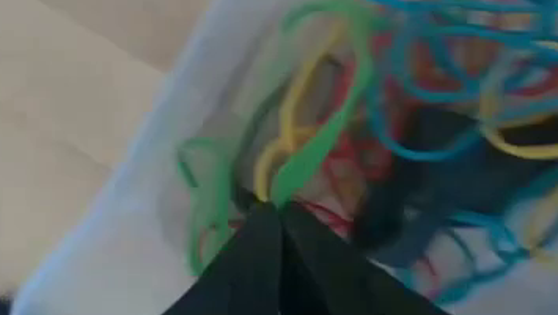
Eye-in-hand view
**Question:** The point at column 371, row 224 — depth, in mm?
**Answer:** 168 millimeters

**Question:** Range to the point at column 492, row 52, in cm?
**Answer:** 16.7 centimeters

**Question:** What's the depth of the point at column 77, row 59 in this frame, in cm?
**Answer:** 19.2 centimeters

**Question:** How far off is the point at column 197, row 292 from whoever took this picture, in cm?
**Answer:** 6.6 centimeters

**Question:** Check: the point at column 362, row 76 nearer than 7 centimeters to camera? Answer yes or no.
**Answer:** no

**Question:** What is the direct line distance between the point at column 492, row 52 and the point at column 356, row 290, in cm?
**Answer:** 12.5 centimeters

